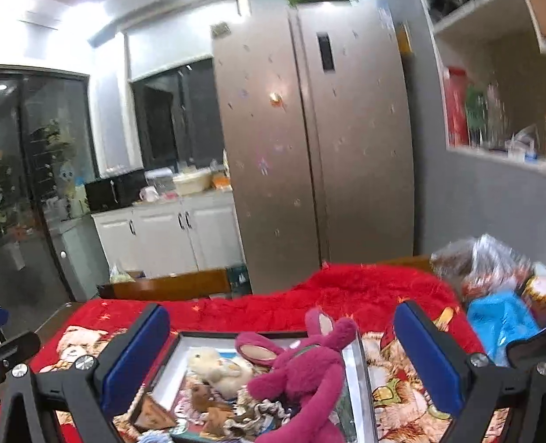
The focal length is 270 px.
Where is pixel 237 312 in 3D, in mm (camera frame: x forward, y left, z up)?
(543, 74, -189)

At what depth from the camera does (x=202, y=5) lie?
5.470 ft

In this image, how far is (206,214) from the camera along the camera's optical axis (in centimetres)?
179.1

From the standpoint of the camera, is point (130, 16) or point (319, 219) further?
point (130, 16)

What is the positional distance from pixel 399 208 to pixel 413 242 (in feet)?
0.904

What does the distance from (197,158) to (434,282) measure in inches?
80.55

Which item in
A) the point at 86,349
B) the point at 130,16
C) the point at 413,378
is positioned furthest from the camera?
the point at 130,16

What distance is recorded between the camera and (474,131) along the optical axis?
73.4cm

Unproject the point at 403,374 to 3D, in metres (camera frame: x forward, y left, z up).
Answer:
(0.315, -0.189, -0.223)

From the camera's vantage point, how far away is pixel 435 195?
3.534ft

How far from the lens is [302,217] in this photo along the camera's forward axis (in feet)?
4.301

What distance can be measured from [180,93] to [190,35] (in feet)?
1.714

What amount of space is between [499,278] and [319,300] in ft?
1.262

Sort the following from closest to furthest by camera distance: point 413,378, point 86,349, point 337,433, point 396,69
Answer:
point 337,433, point 413,378, point 86,349, point 396,69

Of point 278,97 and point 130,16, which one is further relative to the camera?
point 130,16

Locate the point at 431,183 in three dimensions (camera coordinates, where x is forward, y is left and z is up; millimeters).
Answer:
(1098, -736, 181)

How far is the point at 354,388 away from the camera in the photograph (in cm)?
31.0

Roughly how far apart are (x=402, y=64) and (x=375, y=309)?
1.246 m

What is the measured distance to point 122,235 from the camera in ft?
6.275

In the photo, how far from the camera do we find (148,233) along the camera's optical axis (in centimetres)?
188.0

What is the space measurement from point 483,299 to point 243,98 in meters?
1.184

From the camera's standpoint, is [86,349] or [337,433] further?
[86,349]

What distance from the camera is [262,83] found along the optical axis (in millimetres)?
1129
